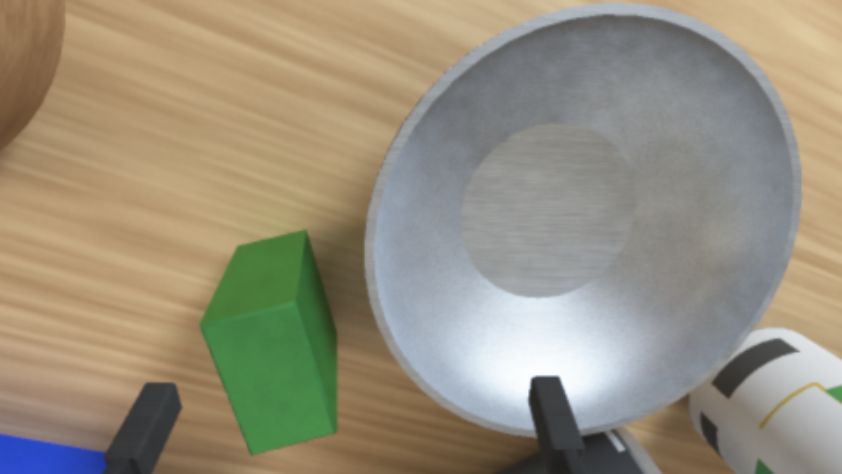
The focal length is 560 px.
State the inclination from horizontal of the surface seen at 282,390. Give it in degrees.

0

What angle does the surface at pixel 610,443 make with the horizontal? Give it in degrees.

81

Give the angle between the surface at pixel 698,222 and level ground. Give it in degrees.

38

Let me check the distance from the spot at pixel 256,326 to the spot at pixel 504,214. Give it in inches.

3.4

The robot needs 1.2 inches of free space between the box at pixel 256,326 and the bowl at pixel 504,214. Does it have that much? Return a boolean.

False

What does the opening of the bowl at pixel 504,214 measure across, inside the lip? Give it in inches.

4.6

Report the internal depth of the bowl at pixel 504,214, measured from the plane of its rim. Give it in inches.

1.2

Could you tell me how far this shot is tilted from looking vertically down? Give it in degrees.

21

